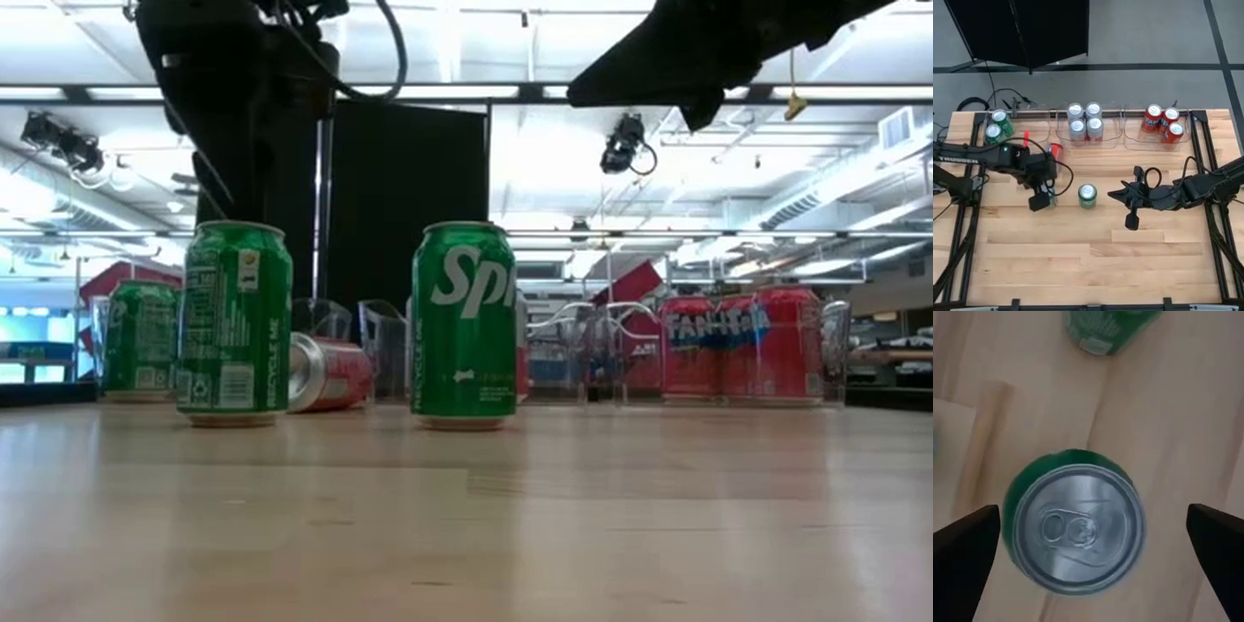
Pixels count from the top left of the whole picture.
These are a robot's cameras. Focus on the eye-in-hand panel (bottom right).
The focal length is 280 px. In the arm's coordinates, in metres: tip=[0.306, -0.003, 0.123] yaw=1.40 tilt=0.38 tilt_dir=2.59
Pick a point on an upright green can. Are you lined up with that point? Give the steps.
Upright green can: pixel (1076, 526)
Going straight down, the gripper lands at: (1090, 517)
Error right in the image ≈ -0.004 m
Error up in the image ≈ -0.004 m
Image right, in the arm's axes = (cos(yaw), sin(yaw)) = (cos(1.40), sin(1.40)) = (0.170, 0.985)
Image up, in the arm's axes = (-sin(yaw), cos(yaw)) = (-0.985, 0.170)
Move = error right × image right + error up × image up = -0.004 × (0.170, 0.985) + (-0.004) × (-0.985, 0.170) = (0.003, -0.005) m
Target = tip + move = (0.306, -0.003) + (0.003, -0.005) = (0.309, -0.008) m
Length of the move = √(0.003² + (-0.005)²) = 0.006 m
Lined up (within 0.02 m)? 0.006 < 0.02, so yes
